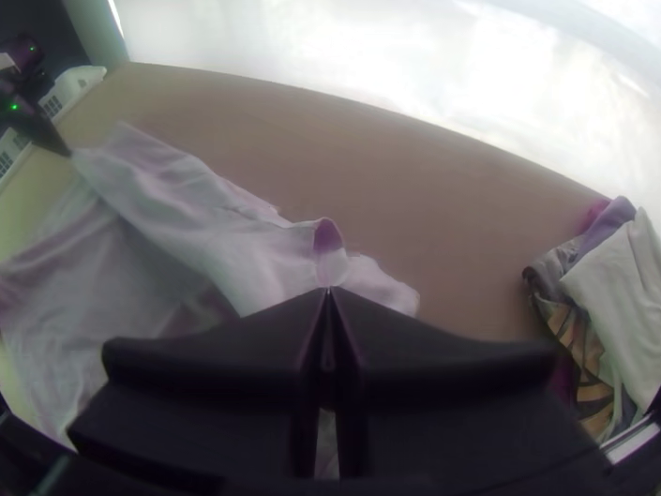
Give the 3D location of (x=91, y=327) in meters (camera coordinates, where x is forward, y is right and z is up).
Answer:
(0.310, -0.294, -0.109)

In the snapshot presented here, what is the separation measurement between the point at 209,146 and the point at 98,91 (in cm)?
47.2

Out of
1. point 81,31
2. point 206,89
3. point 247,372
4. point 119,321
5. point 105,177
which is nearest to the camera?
point 247,372

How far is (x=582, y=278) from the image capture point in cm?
23.6

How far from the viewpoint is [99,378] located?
28.1 cm

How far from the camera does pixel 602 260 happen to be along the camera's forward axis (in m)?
0.231

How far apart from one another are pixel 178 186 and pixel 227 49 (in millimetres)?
575

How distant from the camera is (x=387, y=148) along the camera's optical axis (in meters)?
0.407

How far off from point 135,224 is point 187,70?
392 mm

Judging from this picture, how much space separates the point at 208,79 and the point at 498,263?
57.6cm

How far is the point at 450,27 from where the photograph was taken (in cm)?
43.7

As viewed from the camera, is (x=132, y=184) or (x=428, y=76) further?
(x=428, y=76)

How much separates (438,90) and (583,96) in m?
0.296

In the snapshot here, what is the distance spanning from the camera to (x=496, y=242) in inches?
13.17

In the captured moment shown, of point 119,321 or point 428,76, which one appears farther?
point 428,76

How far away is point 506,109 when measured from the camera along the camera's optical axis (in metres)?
0.510

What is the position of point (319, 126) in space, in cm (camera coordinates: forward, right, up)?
(43.5, -1.6, 17.2)

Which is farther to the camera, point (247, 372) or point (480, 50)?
point (480, 50)

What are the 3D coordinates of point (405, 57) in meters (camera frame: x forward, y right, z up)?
(0.530, 0.146, 0.363)

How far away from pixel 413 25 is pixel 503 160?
306 mm

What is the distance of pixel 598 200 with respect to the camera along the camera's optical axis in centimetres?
34.6

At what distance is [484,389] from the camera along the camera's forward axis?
39 millimetres

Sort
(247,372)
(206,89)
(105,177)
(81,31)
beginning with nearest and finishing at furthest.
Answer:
(247,372) < (105,177) < (206,89) < (81,31)
